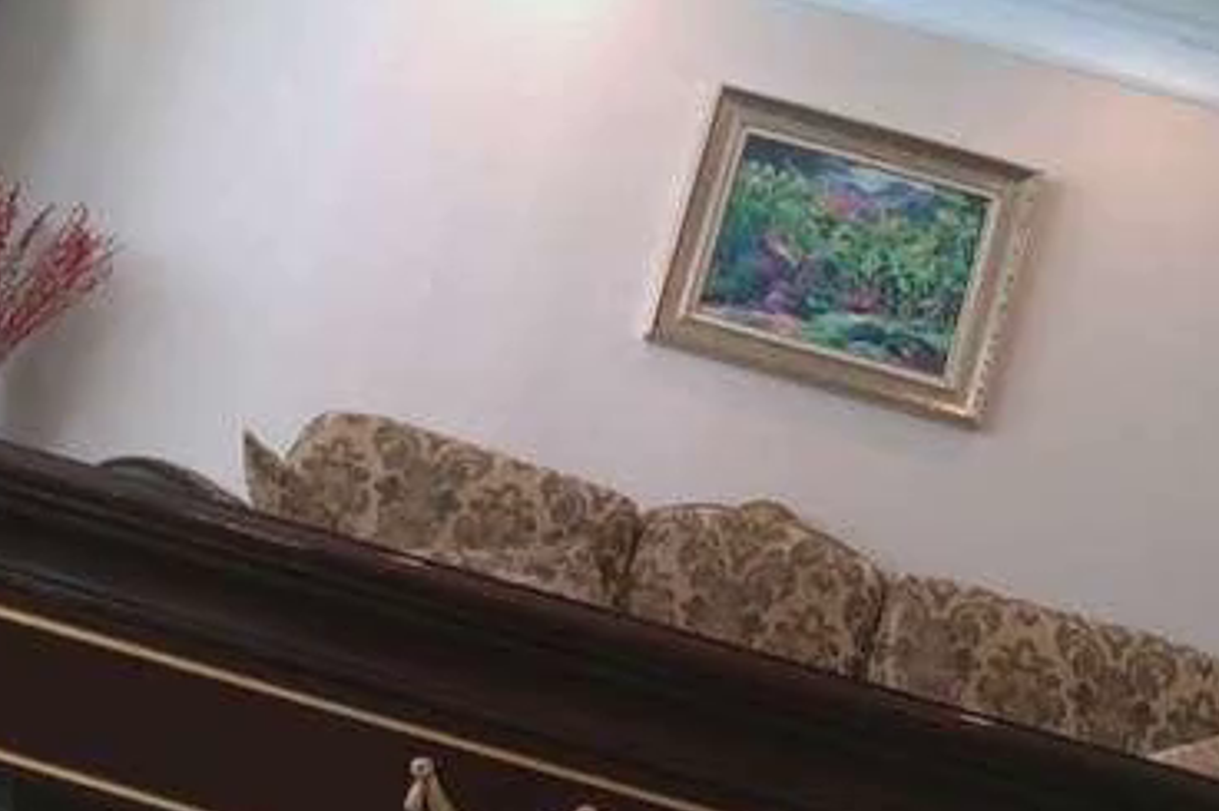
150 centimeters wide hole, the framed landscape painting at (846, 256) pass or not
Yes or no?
Yes.
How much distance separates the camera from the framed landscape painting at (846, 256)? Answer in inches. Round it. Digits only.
119
